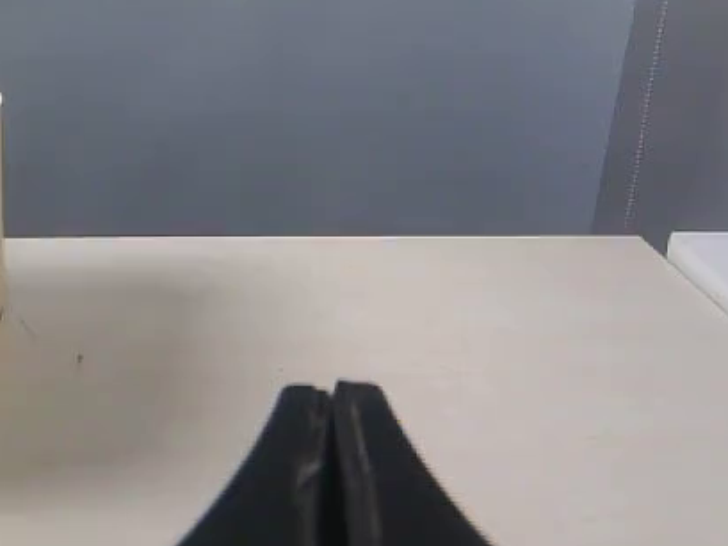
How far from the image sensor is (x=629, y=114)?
1075mm

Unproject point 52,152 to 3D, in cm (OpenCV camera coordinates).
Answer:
(-35.4, -13.8, 98.3)

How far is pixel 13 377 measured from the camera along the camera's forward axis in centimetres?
55.5

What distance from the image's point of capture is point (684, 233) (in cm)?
81.0

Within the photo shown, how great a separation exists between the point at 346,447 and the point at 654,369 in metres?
0.55

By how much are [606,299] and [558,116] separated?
418 mm

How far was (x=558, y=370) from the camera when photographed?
0.60m

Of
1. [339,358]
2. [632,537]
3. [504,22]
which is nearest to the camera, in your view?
[632,537]

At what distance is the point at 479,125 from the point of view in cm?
104.8

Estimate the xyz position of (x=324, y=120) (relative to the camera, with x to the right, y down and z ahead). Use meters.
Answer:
(-0.046, -0.179, 1.013)

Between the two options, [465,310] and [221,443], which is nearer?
[221,443]

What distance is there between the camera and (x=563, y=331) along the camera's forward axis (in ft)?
2.13

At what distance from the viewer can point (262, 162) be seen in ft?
3.36

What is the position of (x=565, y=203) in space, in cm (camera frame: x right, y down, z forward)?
(25.4, -8.8, 111.6)

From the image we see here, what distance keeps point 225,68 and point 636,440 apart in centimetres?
62.8

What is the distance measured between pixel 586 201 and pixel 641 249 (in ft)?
1.08

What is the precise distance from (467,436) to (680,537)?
125 millimetres

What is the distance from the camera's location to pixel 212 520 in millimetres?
84

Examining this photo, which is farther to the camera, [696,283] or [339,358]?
[696,283]

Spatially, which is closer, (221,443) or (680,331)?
(221,443)

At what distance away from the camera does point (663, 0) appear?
1.01m

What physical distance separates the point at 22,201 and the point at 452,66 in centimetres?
52.3

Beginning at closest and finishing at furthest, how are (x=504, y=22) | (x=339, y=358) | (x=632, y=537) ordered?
(x=632, y=537)
(x=339, y=358)
(x=504, y=22)
